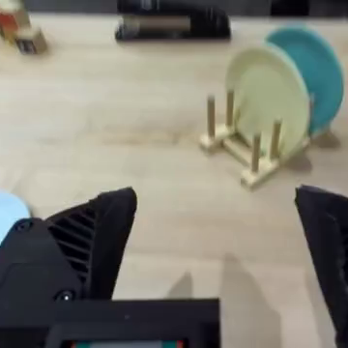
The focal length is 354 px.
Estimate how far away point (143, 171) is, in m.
0.381
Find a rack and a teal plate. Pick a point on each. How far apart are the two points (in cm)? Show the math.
Rack: pixel (233, 135), depth ≈ 40.1 cm
Teal plate: pixel (317, 74), depth ≈ 34.6 cm
Offset across the image ≈ 9.6 cm
Depth offset = 40.1 - 34.6 = 5.5 cm
Straight-line distance = √(offset across the image² + depth offset²) = √(9.6² + 5.5²) = 11.1 cm
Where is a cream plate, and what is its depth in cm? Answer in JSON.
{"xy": [268, 97], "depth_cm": 34.3}
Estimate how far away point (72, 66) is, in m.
0.523
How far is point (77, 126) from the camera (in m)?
0.434
